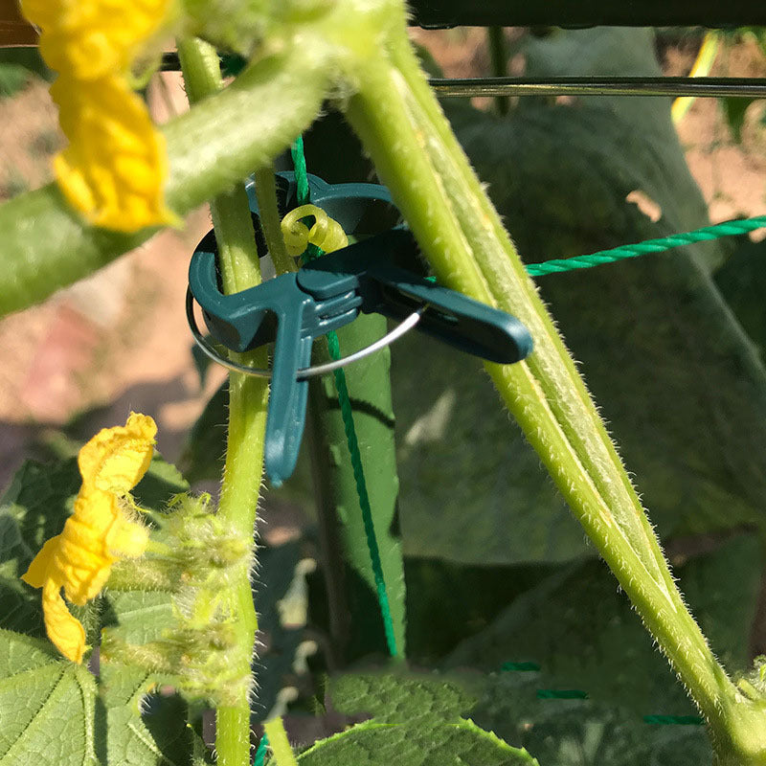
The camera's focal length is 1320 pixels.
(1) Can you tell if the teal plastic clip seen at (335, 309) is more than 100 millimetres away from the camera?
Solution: Yes
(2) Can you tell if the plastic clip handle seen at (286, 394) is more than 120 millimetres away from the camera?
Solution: Yes
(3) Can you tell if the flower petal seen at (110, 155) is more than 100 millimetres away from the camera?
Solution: Yes
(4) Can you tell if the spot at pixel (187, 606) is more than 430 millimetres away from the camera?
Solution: No
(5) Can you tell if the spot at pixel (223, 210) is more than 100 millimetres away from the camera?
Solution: Yes
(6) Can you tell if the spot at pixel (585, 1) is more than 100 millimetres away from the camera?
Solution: Yes
